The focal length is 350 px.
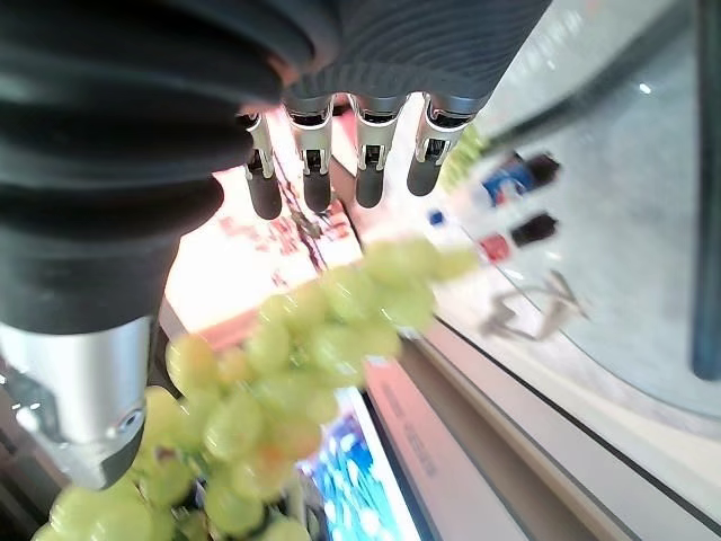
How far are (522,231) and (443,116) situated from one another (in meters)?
0.613

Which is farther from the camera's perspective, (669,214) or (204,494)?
(669,214)

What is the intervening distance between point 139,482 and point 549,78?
0.654m

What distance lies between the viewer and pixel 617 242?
0.536 metres

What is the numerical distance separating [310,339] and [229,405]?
0.041 m

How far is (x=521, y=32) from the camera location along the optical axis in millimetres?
79

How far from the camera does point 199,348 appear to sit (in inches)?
6.59

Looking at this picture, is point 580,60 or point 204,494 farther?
point 580,60

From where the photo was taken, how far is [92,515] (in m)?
0.121

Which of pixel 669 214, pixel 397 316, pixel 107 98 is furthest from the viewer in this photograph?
pixel 669 214

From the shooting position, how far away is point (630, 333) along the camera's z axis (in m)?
0.594

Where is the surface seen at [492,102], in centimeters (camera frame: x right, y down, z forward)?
(26.8, -33.5, 63.8)

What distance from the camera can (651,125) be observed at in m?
0.420

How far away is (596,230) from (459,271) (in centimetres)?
59.3

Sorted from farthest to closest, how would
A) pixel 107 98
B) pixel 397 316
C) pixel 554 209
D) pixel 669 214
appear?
pixel 554 209 > pixel 669 214 > pixel 397 316 > pixel 107 98

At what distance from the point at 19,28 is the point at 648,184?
606mm

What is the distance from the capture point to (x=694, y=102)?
0.368 m

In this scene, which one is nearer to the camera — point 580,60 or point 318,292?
point 318,292

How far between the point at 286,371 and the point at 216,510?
61 mm

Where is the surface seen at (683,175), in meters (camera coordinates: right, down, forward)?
(0.397, -0.134, 0.413)

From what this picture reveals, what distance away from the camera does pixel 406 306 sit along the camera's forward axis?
0.378 feet

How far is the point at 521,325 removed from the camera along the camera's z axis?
710 mm

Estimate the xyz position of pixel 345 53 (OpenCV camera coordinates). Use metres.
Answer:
(0.001, -0.051, 0.077)
